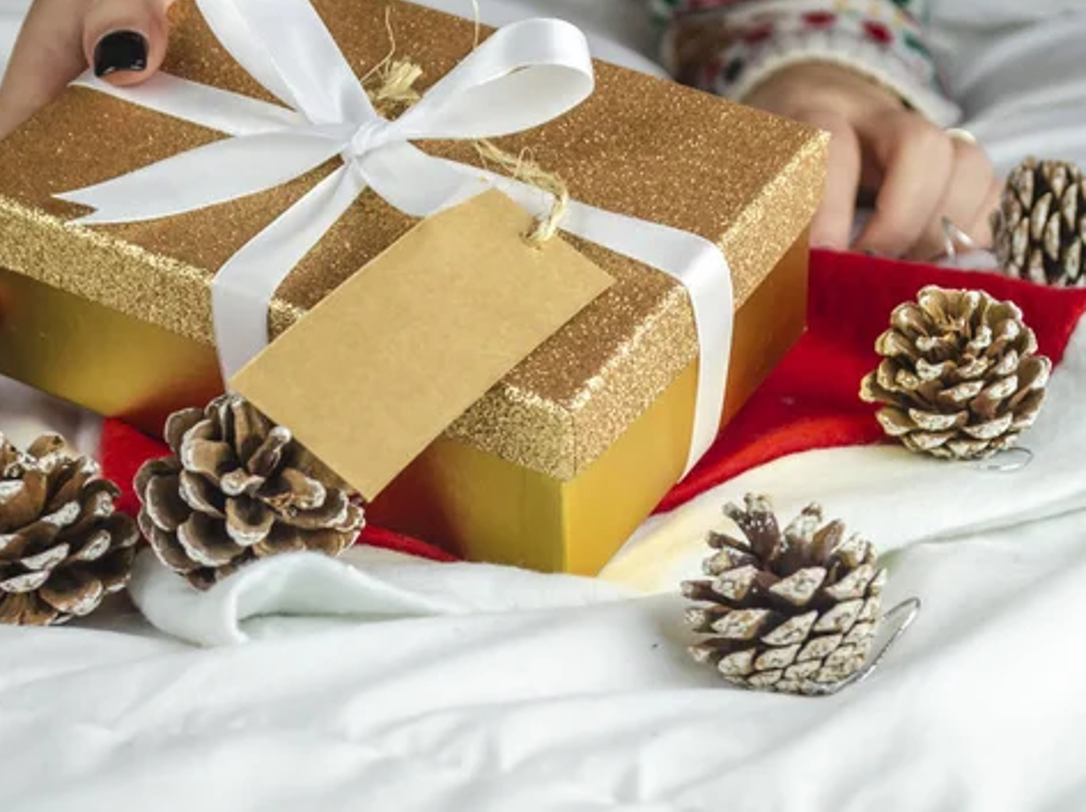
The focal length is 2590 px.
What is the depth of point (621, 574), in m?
0.656
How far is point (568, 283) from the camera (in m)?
0.627
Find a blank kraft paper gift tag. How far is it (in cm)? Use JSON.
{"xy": [416, 338], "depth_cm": 61.7}
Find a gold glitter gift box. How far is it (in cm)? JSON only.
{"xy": [515, 434], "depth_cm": 61.3}
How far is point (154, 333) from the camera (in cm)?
67.3
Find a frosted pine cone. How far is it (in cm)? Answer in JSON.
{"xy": [239, 494], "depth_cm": 61.3}
